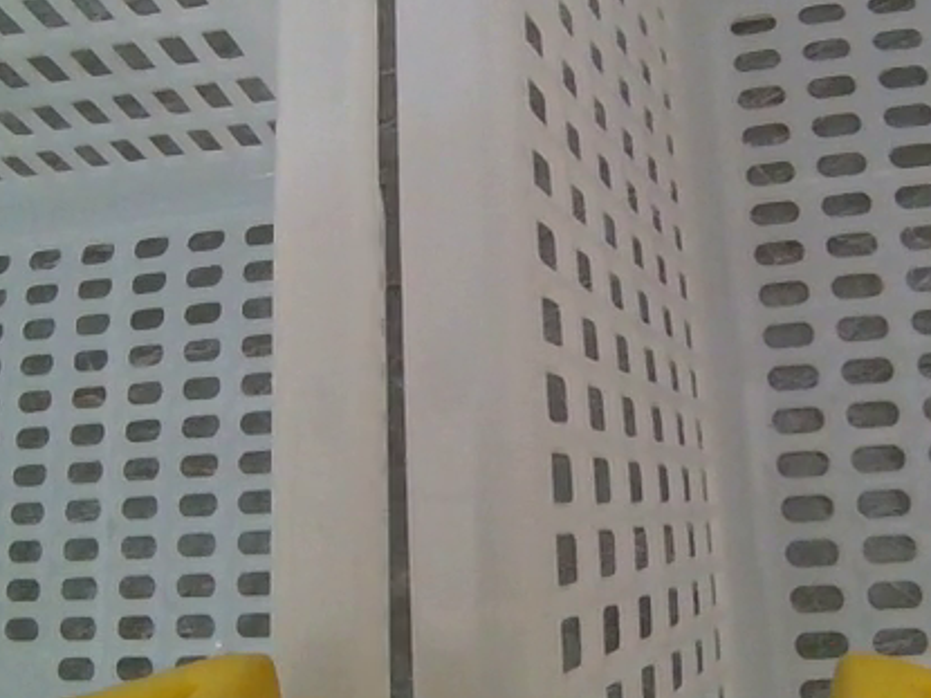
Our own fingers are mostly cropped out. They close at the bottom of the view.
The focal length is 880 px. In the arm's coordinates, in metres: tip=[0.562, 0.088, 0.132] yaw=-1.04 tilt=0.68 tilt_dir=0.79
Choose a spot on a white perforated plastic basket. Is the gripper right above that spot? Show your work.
White perforated plastic basket: pixel (828, 158)
Going straight down, the gripper lands at: (564, 687)
Offset right in the image ≈ 0.044 m
Offset up in the image ≈ 0.102 m
Image right, in the arm's axes = (cos(yaw), sin(yaw)) = (cos(-1.04), sin(-1.04)) = (0.506, -0.862)
Image up, in the arm's axes = (-sin(yaw), cos(yaw)) = (0.862, 0.506)
Move = offset right × image right + offset up × image up = 0.044 × (0.506, -0.862) + 0.102 × (0.862, 0.506) = (0.110, 0.014) m
Target = tip + move = (0.562, 0.088) + (0.110, 0.014) = (0.672, 0.102) m
Length of the move = √(0.110² + 0.014²) = 0.111 m
Lined up (within 0.02 m)? 0.111 ≥ 0.02, so no
